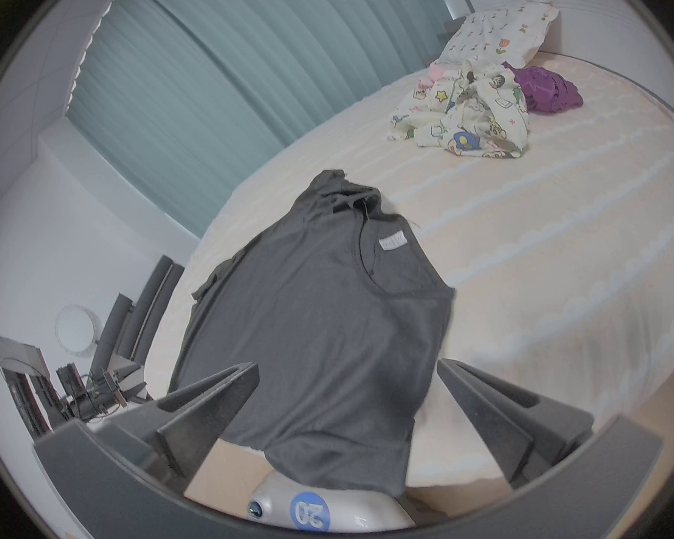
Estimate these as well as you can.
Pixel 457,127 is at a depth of 221 mm.
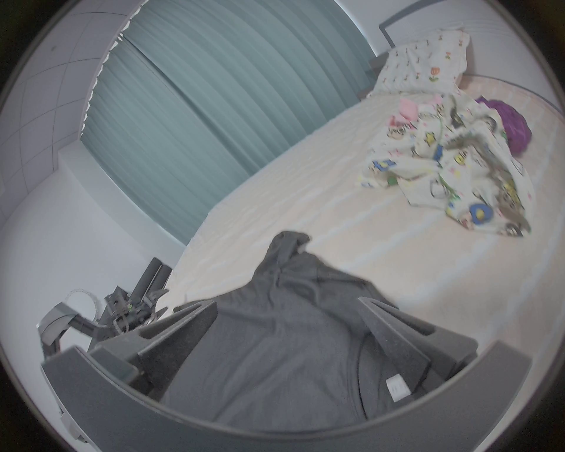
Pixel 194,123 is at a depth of 1180 mm.
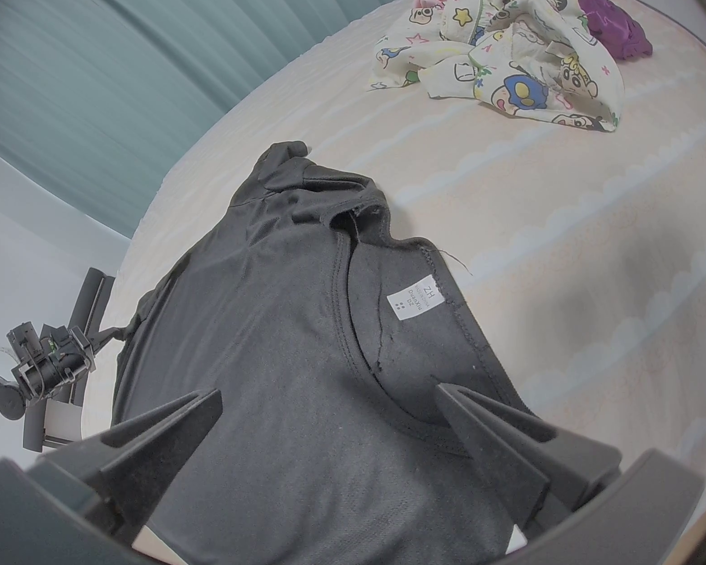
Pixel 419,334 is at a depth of 136 mm.
